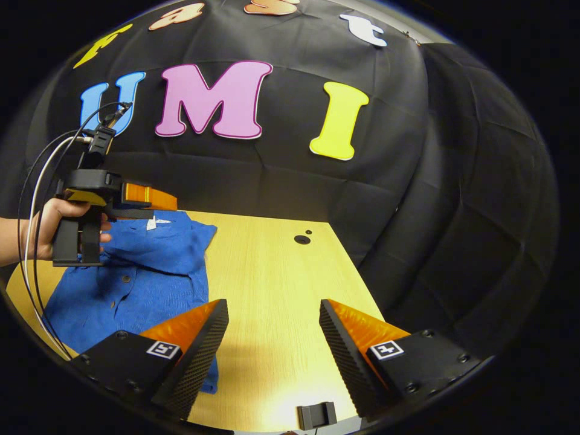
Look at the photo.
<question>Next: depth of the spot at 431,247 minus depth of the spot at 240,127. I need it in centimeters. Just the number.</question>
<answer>12.7</answer>
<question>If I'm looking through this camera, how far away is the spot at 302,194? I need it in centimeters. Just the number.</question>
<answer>71.2</answer>
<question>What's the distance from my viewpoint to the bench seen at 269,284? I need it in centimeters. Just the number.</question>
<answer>43.2</answer>
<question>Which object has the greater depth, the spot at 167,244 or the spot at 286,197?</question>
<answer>spot at 286,197</answer>
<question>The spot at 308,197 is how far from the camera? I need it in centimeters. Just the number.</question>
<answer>72.1</answer>
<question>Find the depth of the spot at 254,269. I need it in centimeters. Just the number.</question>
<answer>47.2</answer>
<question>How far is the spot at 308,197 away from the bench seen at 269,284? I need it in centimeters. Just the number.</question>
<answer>41.0</answer>
